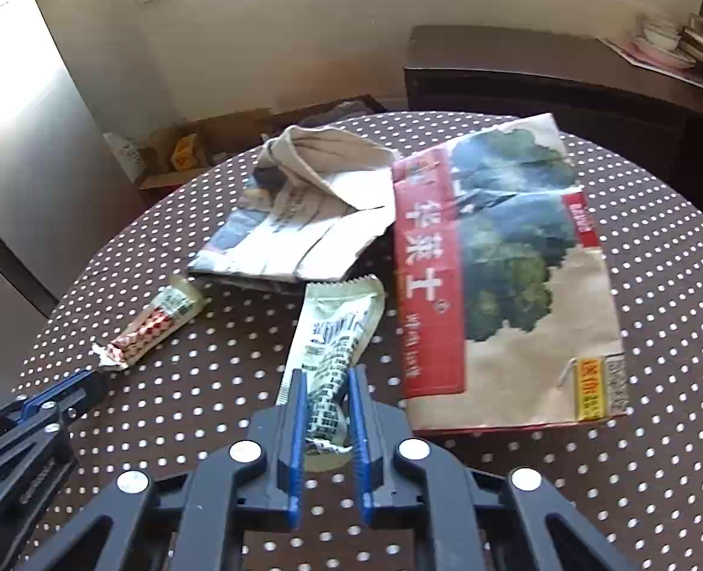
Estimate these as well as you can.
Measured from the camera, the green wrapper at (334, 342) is 12.8 cm away.
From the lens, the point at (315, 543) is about 12.0 cm away.
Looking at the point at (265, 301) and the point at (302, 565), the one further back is the point at (265, 301).
